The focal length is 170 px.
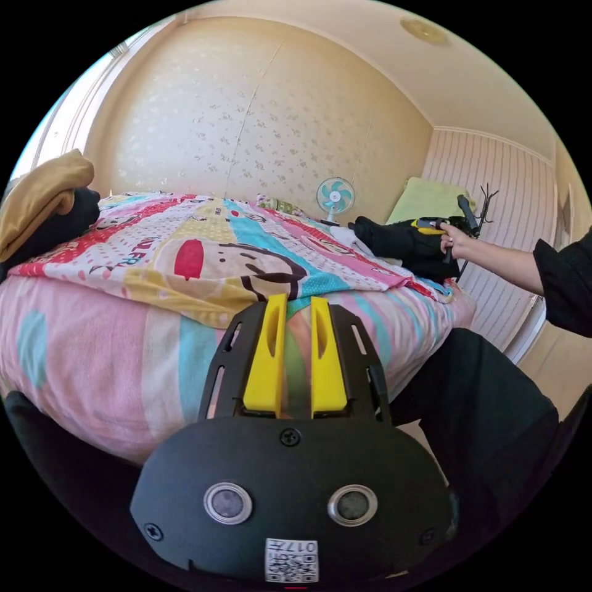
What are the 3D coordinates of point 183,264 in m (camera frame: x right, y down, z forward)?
(-0.135, -0.045, 0.174)

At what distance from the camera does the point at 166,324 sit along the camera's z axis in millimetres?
116

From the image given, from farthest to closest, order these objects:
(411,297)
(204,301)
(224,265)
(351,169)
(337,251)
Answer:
(351,169)
(337,251)
(411,297)
(224,265)
(204,301)

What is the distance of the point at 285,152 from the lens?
4.602 ft

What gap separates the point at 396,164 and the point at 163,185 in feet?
9.792

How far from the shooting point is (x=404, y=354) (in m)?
0.240

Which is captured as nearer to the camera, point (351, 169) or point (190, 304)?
point (190, 304)

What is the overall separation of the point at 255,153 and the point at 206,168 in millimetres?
501

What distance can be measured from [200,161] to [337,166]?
150.9 centimetres

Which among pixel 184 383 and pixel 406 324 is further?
pixel 406 324

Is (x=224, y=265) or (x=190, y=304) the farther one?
(x=224, y=265)

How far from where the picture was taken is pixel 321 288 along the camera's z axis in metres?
0.225

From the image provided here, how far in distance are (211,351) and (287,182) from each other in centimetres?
199.0

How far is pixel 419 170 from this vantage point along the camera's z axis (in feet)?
6.474

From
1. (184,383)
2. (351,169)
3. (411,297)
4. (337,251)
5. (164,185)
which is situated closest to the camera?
(184,383)

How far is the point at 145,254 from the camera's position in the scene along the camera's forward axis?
16.8 cm

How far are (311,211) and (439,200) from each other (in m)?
1.834

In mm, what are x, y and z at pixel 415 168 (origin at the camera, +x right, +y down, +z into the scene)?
(1898, -2191, 1935)

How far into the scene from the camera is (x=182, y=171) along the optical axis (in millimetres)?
1149

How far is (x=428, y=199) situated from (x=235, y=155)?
251.0cm

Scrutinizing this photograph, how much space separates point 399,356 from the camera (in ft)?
0.757

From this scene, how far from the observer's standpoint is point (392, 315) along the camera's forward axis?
24.5cm

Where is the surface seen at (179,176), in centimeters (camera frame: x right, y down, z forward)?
(-115.6, -121.8, 116.7)
